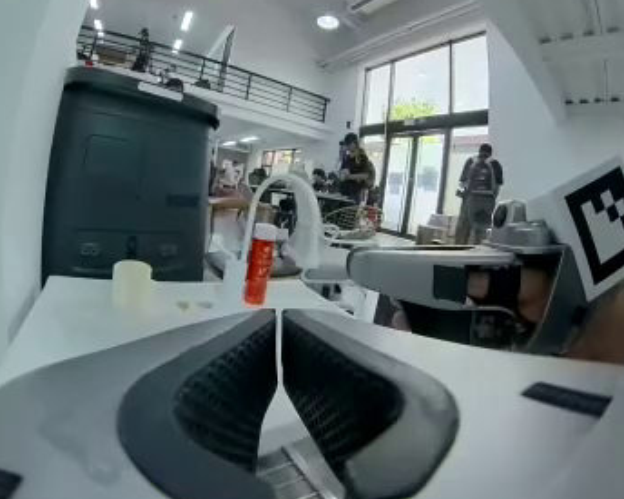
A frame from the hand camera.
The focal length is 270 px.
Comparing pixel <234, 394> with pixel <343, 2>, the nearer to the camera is pixel <234, 394>.
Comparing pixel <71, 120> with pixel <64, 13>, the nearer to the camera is pixel <64, 13>.
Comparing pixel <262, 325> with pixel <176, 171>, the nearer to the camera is pixel <262, 325>.
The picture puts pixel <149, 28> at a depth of 151.6 in.
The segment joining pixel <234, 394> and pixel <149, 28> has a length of 267.5 in.
